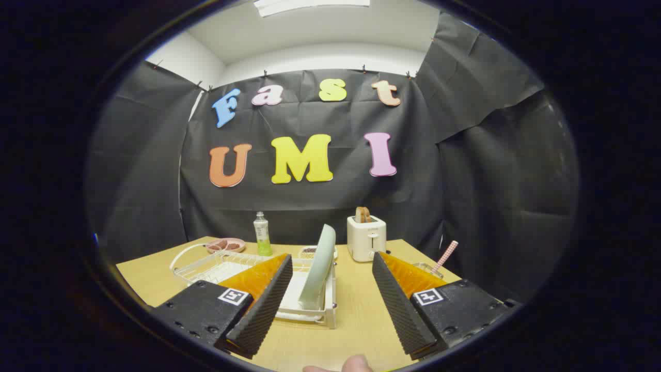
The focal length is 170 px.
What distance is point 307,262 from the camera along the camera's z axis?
0.450m

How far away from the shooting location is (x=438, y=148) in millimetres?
924

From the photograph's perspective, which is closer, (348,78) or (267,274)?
(267,274)

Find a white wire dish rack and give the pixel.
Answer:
(206, 261)

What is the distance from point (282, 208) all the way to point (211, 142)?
728 millimetres

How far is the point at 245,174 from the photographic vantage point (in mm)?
888

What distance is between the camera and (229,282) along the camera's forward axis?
7.4 centimetres

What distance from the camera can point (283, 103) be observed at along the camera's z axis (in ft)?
2.997

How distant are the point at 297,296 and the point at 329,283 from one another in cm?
14.9

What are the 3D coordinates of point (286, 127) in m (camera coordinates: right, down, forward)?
(-0.298, -0.440, 0.917)

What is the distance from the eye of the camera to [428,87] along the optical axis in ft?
2.616

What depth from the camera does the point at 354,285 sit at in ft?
1.259

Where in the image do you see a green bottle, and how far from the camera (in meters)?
(262, 235), 0.619 meters

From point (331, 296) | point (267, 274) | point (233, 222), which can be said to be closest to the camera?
point (267, 274)

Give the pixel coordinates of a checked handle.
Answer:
[445,256]

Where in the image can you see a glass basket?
[427,268]

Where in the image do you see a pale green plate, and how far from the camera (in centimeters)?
(319, 268), 23.1 centimeters

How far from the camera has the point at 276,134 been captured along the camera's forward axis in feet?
2.992

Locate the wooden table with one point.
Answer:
(356, 310)

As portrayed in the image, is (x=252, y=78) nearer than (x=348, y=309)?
No

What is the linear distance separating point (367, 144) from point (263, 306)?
100.0 cm

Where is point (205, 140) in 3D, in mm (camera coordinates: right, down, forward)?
(-903, -395, 835)

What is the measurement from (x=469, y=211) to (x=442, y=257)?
0.677 meters
